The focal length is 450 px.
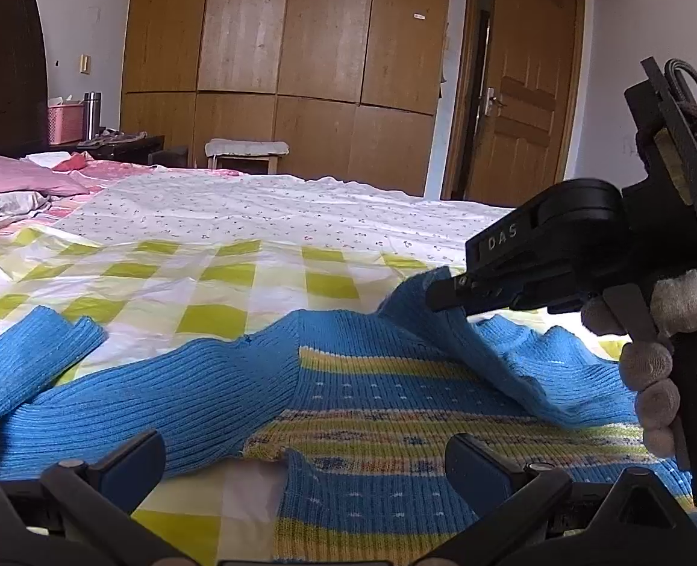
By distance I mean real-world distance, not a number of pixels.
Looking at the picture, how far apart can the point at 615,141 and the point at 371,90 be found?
5.470ft

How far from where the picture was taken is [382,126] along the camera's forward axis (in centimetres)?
227.6

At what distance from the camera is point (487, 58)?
2529 millimetres

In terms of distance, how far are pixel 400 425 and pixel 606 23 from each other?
346.8cm

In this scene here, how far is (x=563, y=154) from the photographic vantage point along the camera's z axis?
293.3 cm

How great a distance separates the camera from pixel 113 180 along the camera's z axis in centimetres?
101.9

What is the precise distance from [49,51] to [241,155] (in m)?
0.981

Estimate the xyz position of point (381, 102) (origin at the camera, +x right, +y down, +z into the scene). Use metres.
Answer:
(0.187, -0.947, 2.226)

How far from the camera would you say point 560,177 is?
2.998 m

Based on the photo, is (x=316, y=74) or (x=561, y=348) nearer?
(x=561, y=348)

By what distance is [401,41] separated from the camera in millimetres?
2111

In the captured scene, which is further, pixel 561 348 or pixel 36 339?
pixel 561 348

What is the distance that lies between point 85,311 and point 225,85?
6.869 feet

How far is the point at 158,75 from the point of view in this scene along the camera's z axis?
2.054 meters

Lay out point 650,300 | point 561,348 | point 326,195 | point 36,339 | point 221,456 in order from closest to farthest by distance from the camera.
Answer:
point 650,300, point 221,456, point 36,339, point 561,348, point 326,195

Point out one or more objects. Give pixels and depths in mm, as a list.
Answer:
- small blue knit sweater (361, 390): 301 mm
- checked bedspread (205, 276): 458 mm
- wardrobe (289, 35): 2043 mm

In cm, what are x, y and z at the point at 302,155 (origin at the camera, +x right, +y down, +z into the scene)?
(-23.1, -67.1, 227.9)

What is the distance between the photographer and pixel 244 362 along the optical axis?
30.4 cm
